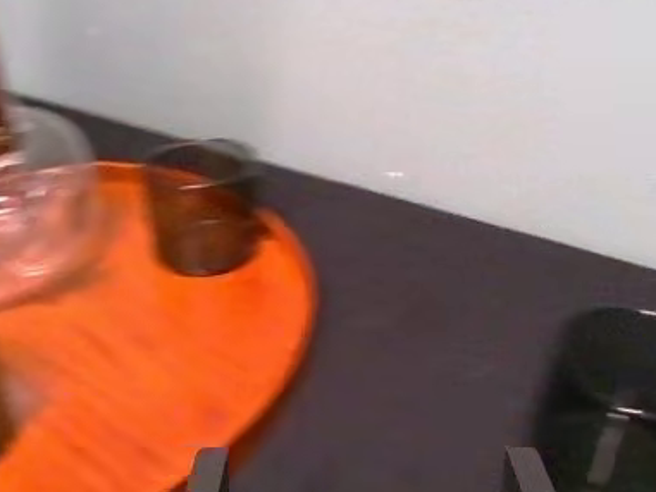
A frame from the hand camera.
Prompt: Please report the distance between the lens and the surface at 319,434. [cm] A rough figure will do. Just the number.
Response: 30

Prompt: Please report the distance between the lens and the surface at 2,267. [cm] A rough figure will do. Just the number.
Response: 35

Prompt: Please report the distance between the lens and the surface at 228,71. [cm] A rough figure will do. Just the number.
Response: 55

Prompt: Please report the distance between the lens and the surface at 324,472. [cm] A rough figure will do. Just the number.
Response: 28

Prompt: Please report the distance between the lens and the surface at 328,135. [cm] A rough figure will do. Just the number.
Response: 52

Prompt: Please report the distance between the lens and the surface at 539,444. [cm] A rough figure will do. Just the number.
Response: 28

